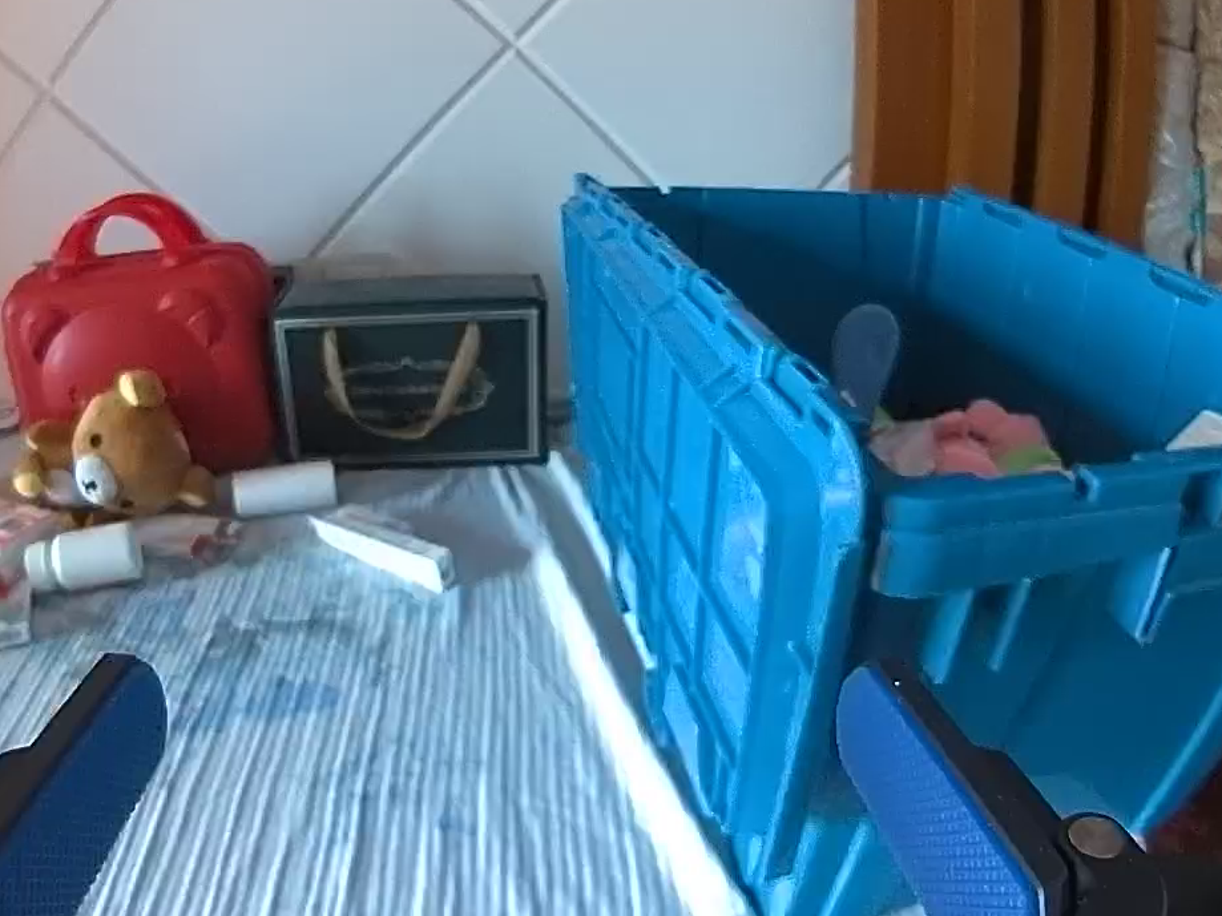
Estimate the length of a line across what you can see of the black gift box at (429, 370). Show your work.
Real span ≈ 26.8 cm
Edges: (276, 373), (543, 368)
Span in the image = √((543 − 276)² + (373 − 368)²) = 267 px
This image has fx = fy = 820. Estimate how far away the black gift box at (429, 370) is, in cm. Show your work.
Depth = focal length × real span / span in the image = 820 × 26.8 / 267 = 82.3 cm
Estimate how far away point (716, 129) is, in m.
0.97
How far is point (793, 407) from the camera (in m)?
0.24
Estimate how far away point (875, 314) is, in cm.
55.7
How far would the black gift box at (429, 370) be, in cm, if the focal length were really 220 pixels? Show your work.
Depth = focal length × real span / span in the image = 220 × 26.8 / 267 = 22.1 cm
